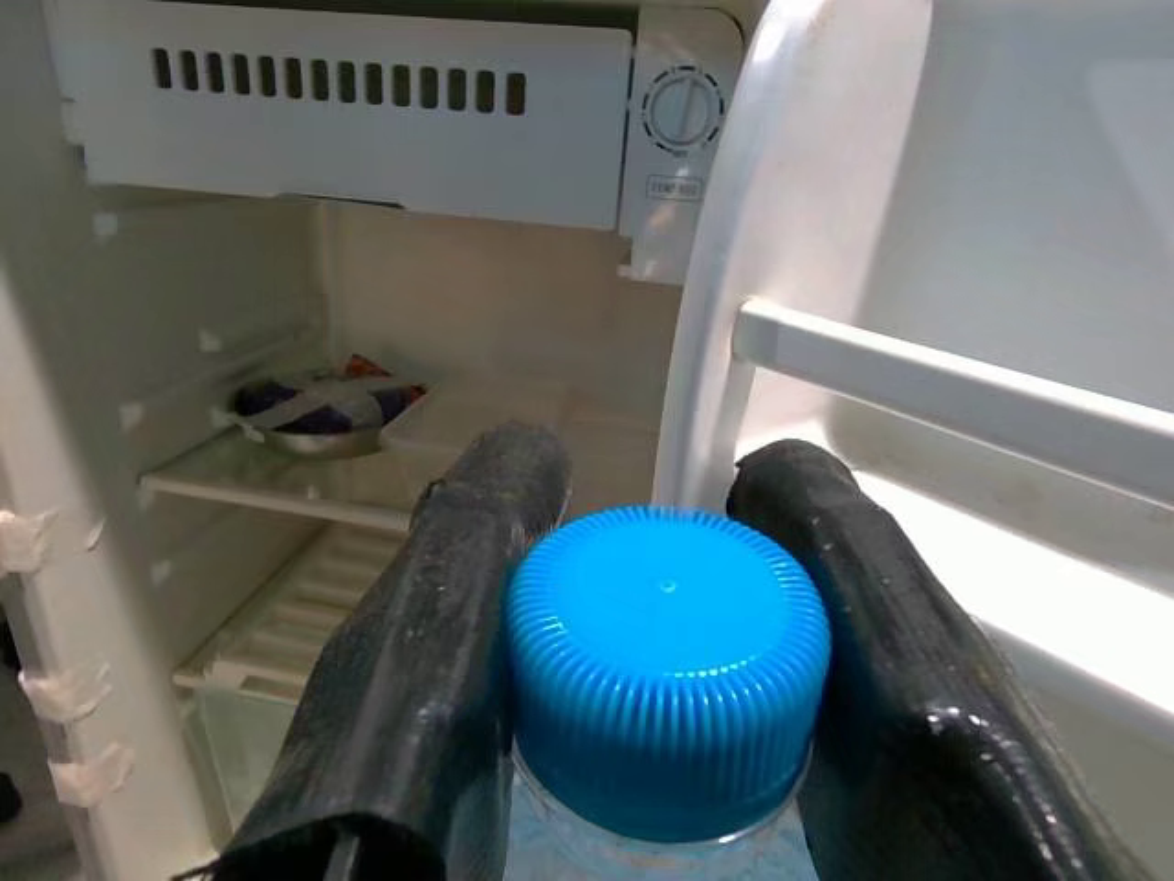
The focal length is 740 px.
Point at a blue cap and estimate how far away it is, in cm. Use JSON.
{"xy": [664, 667], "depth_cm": 6.0}
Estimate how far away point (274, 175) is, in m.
0.402
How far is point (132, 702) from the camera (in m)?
0.539
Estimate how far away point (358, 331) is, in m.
0.702
